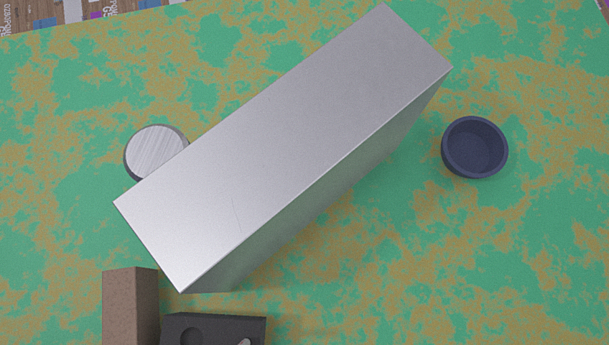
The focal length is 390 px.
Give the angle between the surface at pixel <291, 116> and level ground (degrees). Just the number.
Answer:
0
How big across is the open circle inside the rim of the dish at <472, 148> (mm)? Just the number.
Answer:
63
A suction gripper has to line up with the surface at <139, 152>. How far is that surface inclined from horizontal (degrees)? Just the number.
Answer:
0
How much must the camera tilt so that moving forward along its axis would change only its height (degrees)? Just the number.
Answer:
17
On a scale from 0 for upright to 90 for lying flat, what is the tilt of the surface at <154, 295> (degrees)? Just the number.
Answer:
0
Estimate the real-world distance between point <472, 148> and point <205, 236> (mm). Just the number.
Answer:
335
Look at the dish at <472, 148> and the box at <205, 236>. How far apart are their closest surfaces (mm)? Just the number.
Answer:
44
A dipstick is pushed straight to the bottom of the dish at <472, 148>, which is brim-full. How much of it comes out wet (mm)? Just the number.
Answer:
22
